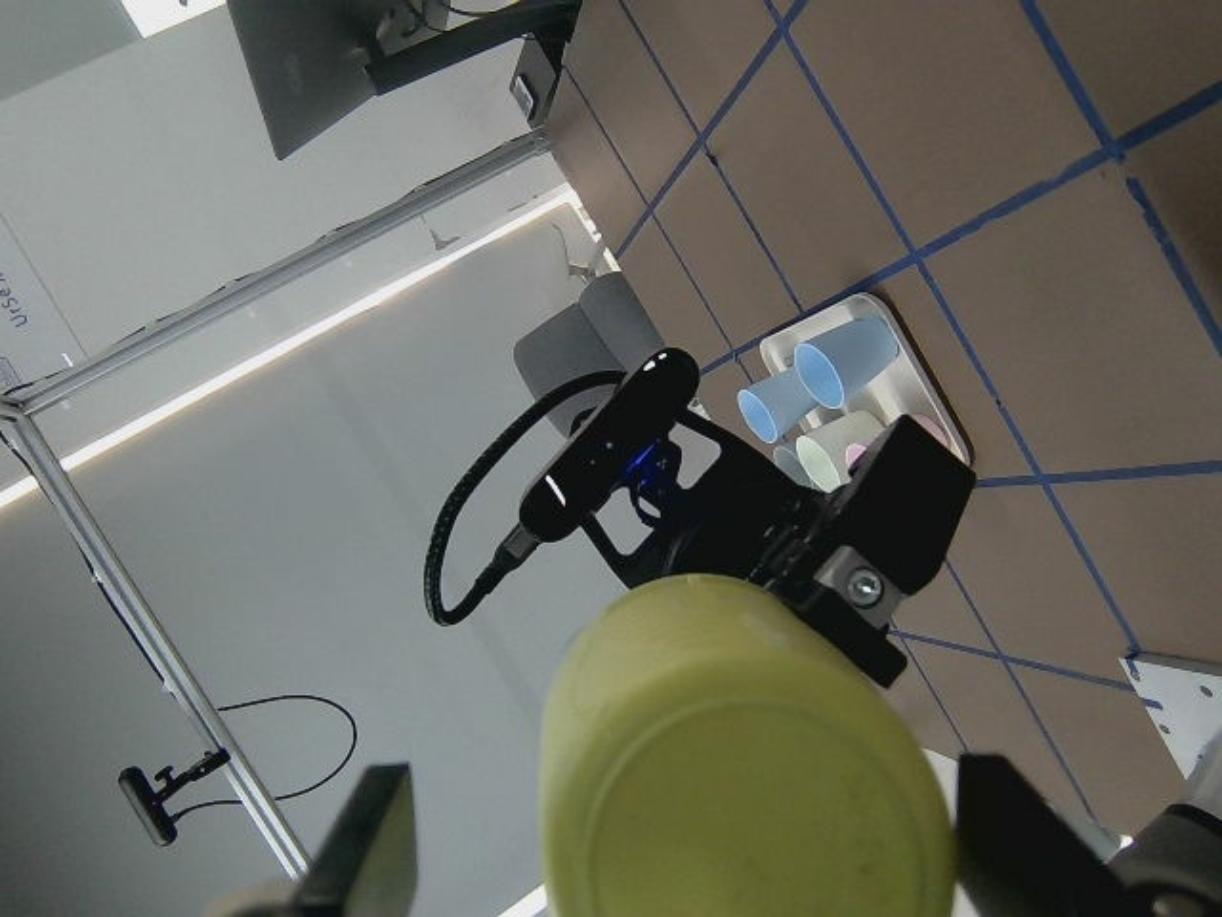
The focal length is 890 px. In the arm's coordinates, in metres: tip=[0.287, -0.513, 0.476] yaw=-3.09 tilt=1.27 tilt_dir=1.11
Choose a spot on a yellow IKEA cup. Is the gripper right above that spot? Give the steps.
Yellow IKEA cup: pixel (732, 772)
Spot straight below the gripper: (680, 778)
Error right in the image ≈ 0.005 m
Error up in the image ≈ 0.019 m
Image right, in the arm's axes = (cos(yaw), sin(yaw)) = (cos(-3.09), sin(-3.09)) = (-0.999, -0.052)
Image up, in the arm's axes = (-sin(yaw), cos(yaw)) = (0.052, -0.999)
Move = error right × image right + error up × image up = 0.005 × (-0.999, -0.052) + 0.019 × (0.052, -0.999) = (-0.004, -0.019) m
Target = tip + move = (0.287, -0.513) + (-0.004, -0.019) = (0.283, -0.532) m
Distance to move = √((-0.004)² + (-0.019)²) = 0.019 m
Lined up (within 0.02 m)? 0.019 < 0.02, so yes
